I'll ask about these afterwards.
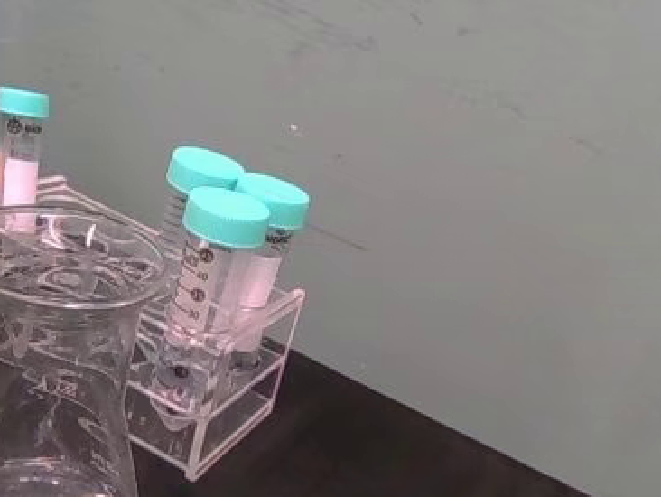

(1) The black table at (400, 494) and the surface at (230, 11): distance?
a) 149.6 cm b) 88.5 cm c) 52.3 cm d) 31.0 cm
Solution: c
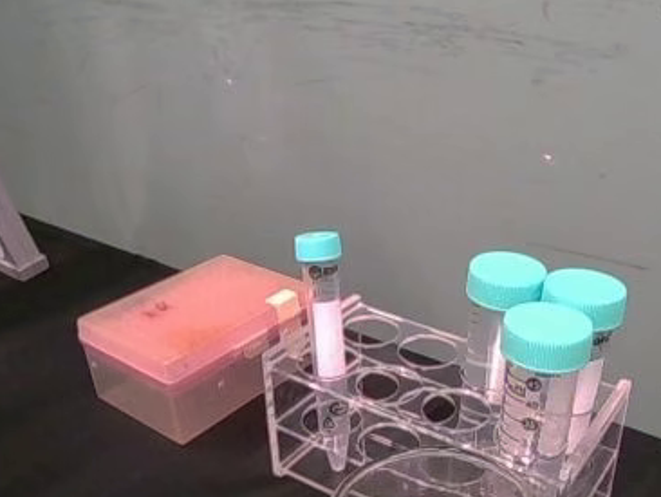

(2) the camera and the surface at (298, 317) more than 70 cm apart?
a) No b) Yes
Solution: a
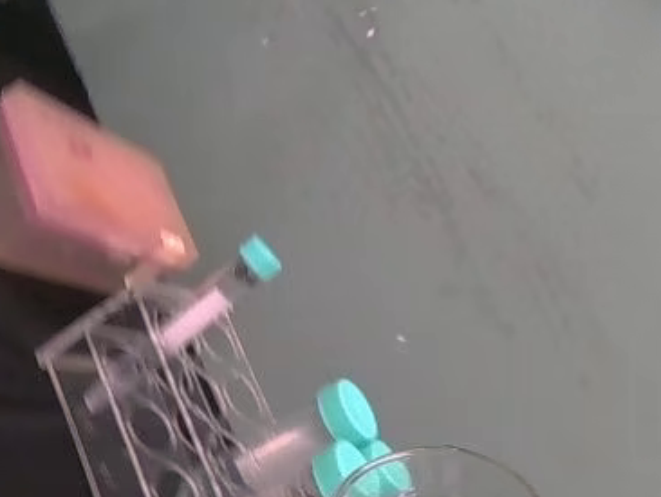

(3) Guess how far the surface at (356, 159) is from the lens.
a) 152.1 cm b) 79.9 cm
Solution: b
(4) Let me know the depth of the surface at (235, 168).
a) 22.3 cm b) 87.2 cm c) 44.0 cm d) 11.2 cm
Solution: b
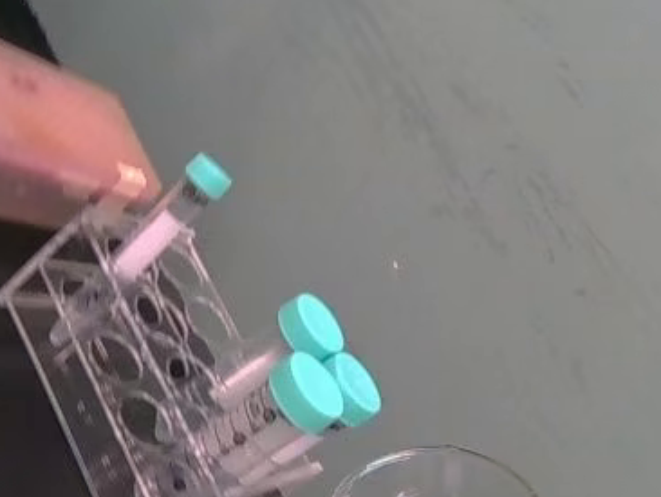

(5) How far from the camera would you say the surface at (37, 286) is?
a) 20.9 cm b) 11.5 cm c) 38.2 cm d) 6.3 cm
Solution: c
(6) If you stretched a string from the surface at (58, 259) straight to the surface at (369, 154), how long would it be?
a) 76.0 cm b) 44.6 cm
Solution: b
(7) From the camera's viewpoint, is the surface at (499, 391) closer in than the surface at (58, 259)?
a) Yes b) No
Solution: b
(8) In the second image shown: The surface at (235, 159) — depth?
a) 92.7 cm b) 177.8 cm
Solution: a
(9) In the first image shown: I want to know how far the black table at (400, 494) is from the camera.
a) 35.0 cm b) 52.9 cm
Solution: a
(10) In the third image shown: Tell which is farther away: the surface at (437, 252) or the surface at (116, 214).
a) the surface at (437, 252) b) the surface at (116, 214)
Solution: a
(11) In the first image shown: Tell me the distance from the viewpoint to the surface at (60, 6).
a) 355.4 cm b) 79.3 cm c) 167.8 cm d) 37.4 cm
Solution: b
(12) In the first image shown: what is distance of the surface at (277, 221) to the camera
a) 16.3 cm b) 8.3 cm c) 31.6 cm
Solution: c
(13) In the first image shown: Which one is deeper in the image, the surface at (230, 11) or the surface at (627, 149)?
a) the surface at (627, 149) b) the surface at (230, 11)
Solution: b
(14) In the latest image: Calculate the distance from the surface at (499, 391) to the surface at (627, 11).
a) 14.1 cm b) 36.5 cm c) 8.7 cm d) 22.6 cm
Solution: b
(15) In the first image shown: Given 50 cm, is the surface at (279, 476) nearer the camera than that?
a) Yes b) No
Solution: a
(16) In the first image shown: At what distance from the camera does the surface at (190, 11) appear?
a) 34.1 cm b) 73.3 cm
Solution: b
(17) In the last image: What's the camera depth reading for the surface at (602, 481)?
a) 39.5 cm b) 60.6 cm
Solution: b
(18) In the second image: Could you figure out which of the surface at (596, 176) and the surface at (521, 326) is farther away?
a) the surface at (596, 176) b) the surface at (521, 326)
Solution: a
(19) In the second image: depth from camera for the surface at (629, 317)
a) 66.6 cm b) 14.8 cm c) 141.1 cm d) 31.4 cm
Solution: a
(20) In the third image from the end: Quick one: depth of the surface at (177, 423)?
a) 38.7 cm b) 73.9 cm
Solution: a
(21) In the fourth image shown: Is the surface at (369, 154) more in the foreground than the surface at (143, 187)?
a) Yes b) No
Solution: b
